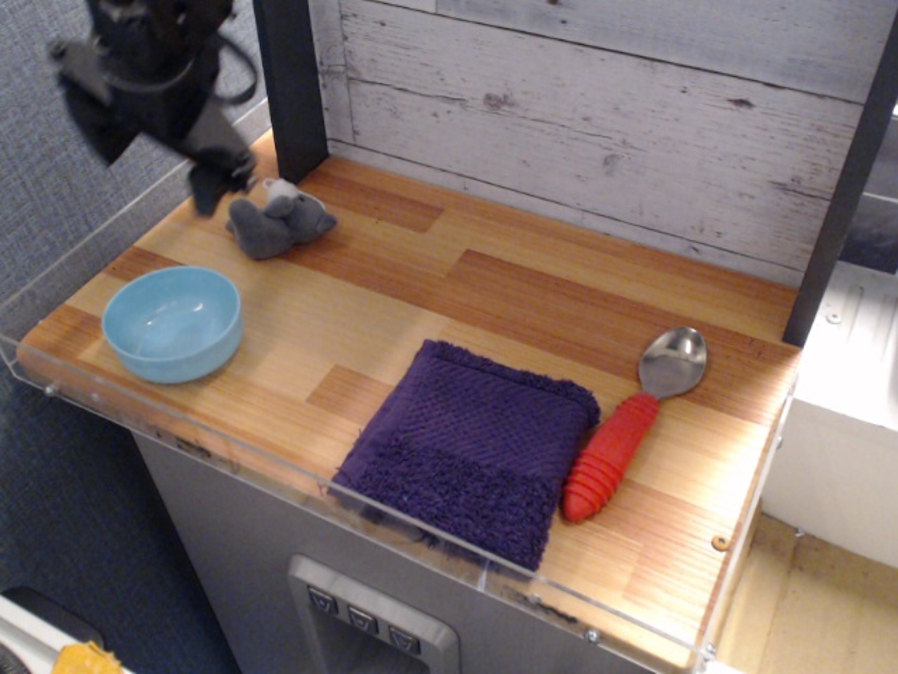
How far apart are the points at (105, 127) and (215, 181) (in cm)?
6.8
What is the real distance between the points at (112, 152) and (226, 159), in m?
0.09
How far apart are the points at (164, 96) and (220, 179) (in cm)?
5.2
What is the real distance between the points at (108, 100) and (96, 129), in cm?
3.1
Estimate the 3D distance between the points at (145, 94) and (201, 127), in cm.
4.5
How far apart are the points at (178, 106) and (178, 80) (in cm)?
3.0
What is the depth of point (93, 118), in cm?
39.7
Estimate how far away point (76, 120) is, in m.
0.41
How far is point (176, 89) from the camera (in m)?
0.36
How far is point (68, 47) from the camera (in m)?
0.38
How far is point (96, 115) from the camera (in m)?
0.40
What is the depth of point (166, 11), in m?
0.30
